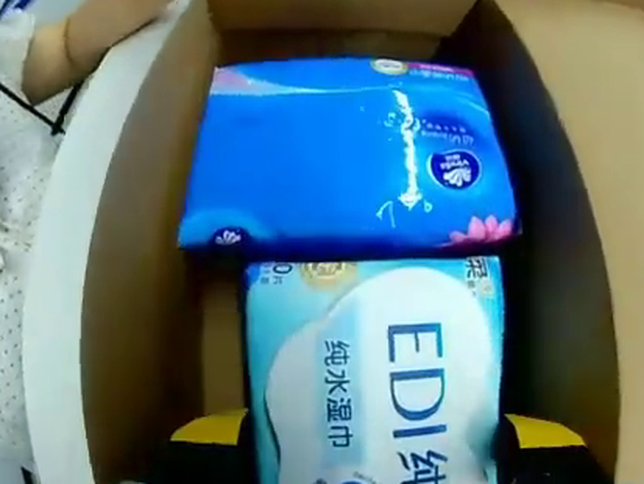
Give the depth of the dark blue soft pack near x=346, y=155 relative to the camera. 12.0 centimetres
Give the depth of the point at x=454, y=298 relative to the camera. 9.7 centimetres
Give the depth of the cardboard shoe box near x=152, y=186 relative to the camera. 11.4 centimetres
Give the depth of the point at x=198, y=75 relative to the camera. 14.5 centimetres
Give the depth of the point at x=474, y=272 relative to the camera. 10.1 centimetres
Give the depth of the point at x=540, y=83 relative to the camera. 9.6 centimetres
